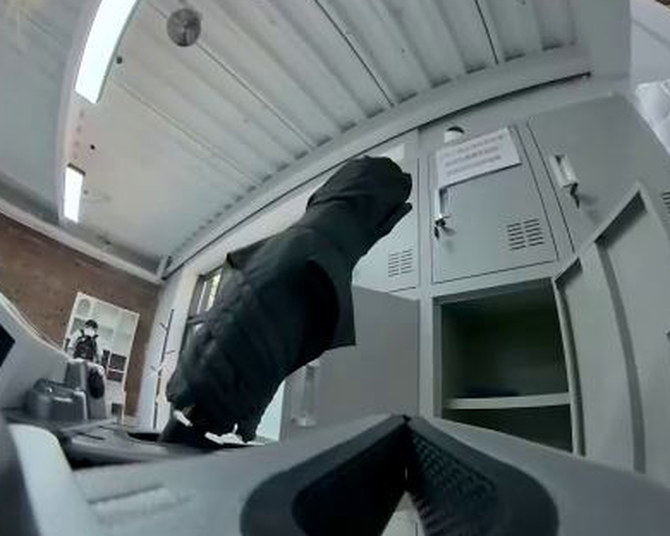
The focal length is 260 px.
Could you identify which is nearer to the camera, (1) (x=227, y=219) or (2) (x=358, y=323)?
(2) (x=358, y=323)

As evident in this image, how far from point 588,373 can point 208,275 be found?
13.710 ft

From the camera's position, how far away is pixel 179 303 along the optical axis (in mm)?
3650

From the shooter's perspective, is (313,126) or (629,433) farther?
(313,126)

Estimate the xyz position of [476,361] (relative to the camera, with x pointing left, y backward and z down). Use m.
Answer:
(-0.444, -0.713, 0.305)

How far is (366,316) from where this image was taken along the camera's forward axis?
1.548 feet

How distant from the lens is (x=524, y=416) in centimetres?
51.7

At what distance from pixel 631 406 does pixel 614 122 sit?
2.127ft

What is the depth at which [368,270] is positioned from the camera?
671 mm

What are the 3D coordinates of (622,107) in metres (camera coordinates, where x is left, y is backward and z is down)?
(-0.661, -0.334, -0.439)

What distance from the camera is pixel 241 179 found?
2.53 metres

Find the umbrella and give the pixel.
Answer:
[270,304]

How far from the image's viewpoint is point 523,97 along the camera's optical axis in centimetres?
110.4

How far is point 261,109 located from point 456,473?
88.43 inches

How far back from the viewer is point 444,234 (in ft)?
1.82

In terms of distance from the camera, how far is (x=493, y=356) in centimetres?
67.9

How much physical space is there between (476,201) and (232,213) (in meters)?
2.67

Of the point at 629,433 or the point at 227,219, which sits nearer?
the point at 629,433
